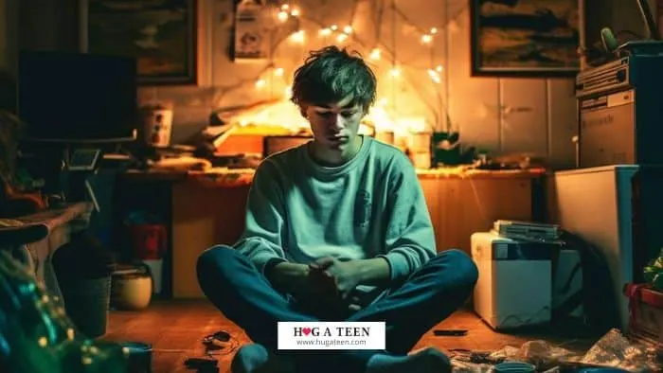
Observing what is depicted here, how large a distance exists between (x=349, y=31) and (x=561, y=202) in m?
1.33

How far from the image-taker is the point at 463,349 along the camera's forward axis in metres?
2.49

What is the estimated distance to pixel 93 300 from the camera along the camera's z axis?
262 cm

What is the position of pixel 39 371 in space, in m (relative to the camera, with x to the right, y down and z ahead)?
(-0.48, 0.31, 1.24)

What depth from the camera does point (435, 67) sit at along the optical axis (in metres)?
3.79

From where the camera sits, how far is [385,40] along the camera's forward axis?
12.4ft

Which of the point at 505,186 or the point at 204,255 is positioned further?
the point at 505,186

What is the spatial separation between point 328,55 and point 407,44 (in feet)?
6.32

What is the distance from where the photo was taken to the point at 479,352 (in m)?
2.38

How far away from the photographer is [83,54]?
10.9 ft

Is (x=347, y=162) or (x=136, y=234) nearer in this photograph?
(x=347, y=162)

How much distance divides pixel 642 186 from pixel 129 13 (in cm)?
254

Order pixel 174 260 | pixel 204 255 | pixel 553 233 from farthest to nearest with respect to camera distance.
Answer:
1. pixel 174 260
2. pixel 553 233
3. pixel 204 255

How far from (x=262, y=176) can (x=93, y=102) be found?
162 cm

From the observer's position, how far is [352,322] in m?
1.67

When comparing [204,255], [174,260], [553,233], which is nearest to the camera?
[204,255]

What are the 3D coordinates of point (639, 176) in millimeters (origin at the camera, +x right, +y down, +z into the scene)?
(1102, -36, 2682)

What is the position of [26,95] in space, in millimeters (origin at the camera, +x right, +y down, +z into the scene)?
(-1306, -392, 3217)

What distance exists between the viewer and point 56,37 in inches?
147

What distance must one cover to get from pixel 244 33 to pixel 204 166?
2.43 ft

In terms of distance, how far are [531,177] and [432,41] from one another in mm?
875

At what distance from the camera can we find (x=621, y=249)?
269 cm

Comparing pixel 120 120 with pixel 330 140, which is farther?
pixel 120 120
